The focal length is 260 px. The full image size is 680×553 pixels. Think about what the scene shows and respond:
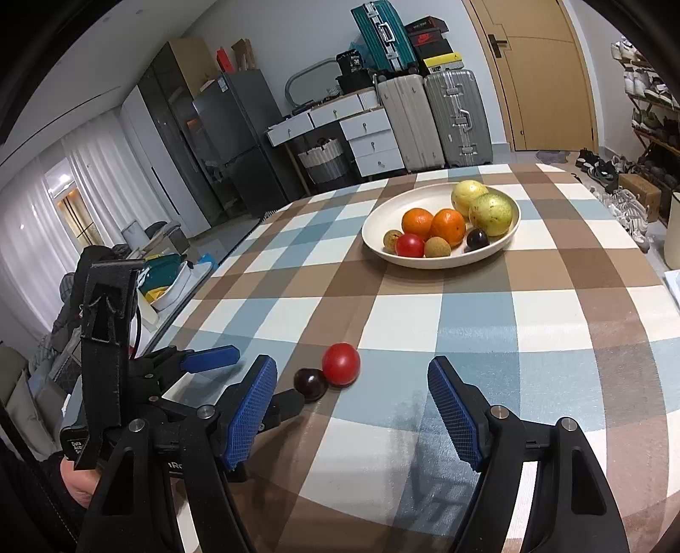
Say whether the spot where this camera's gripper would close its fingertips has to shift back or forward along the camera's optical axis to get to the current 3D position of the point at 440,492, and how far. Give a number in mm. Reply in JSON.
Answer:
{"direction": "back", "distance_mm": 19}

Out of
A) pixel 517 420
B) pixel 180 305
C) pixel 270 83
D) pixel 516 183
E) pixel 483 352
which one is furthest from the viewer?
pixel 270 83

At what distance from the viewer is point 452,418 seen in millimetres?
86

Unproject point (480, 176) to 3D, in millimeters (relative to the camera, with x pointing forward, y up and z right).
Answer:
(398, 216, 233)

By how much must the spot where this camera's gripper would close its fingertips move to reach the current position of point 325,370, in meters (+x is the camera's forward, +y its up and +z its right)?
(0.054, -0.018, -0.020)

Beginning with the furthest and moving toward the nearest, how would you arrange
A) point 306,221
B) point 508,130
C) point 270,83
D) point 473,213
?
1. point 270,83
2. point 508,130
3. point 306,221
4. point 473,213

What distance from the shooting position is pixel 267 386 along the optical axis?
0.10m

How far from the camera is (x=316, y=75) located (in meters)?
1.61

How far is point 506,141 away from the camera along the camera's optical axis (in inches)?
63.18

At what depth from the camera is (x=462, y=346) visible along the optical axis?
18.0 cm

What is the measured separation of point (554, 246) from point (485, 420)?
24.2cm

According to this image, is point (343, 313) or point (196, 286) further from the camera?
point (196, 286)

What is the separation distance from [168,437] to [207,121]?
101.51 inches

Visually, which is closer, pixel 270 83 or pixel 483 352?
pixel 483 352

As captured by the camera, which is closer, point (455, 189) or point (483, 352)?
point (483, 352)

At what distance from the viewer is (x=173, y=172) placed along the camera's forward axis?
224.8cm

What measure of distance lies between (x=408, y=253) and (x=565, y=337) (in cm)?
16.7

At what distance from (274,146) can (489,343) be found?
2.14 m

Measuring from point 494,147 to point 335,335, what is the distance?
89.20 inches

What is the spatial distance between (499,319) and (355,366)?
119mm

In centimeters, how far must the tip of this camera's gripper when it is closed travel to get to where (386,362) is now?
7.3

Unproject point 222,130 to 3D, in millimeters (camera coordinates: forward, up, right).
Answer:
(1725, 1426, -1121)

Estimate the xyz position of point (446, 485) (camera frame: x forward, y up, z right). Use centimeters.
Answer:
(11.3, -10.8, 5.4)

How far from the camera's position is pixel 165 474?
0.173 ft

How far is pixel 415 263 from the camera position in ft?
0.77

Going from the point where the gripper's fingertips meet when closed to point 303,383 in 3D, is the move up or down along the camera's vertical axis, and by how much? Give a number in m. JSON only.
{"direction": "down", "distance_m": 0.028}

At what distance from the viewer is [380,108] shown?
1411mm
